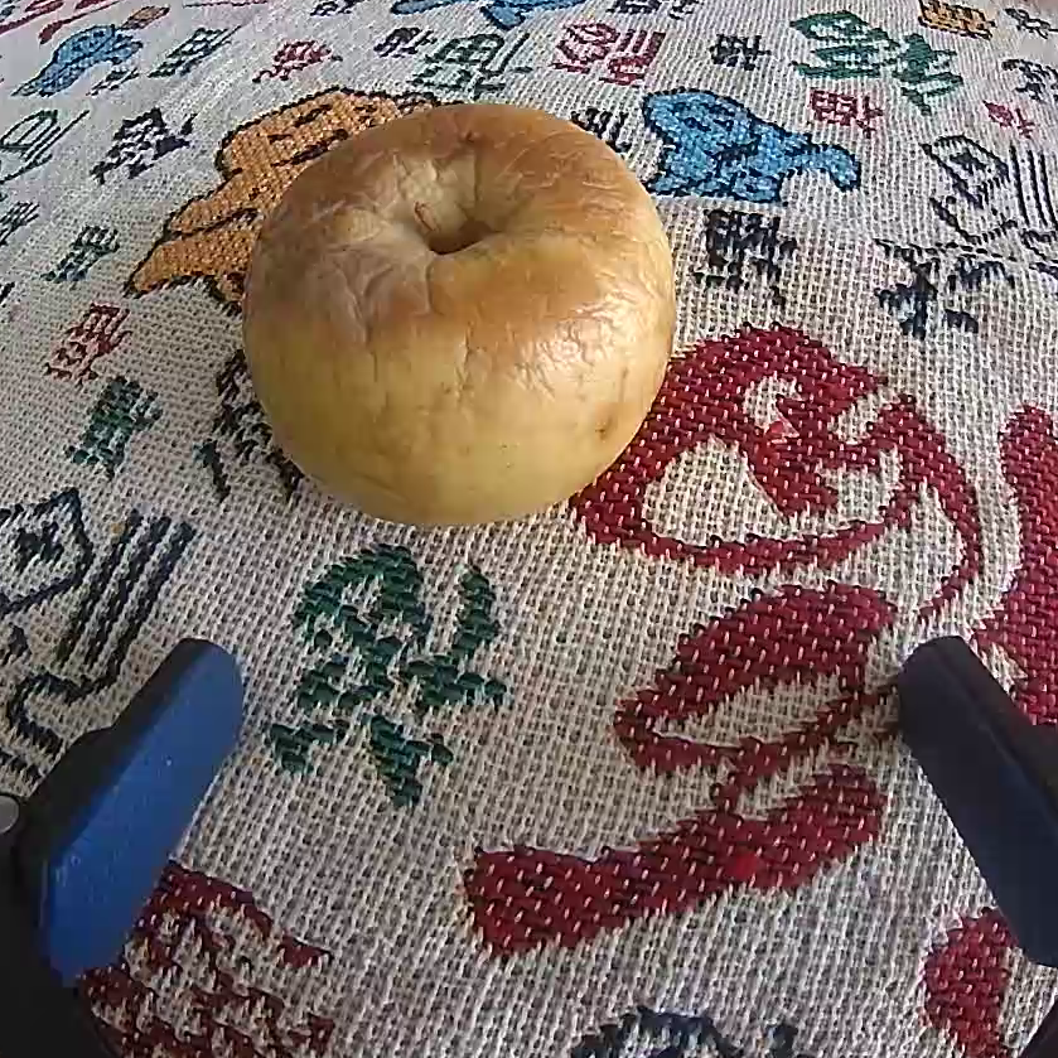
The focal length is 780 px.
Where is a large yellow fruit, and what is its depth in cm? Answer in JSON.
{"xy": [460, 286], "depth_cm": 9.5}
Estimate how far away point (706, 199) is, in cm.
17.2
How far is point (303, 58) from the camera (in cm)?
22.6
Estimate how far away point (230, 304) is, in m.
0.159
